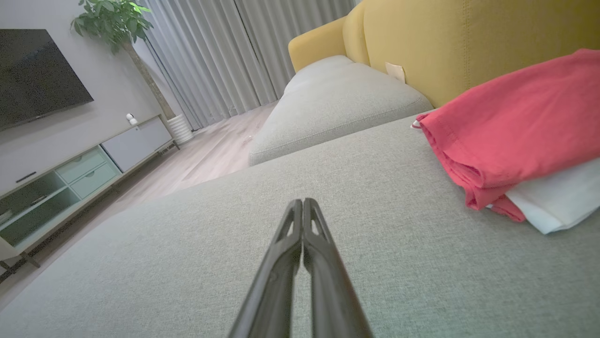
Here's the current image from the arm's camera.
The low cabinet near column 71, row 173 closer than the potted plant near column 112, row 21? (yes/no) yes
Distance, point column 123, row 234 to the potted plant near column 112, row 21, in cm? roughly 341.9 centimeters
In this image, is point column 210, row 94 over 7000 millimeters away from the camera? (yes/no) no
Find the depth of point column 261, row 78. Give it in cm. roughly 357.2 centimeters
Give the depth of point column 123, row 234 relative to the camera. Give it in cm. roughly 41.9 centimeters
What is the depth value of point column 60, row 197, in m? roughly 1.704 meters
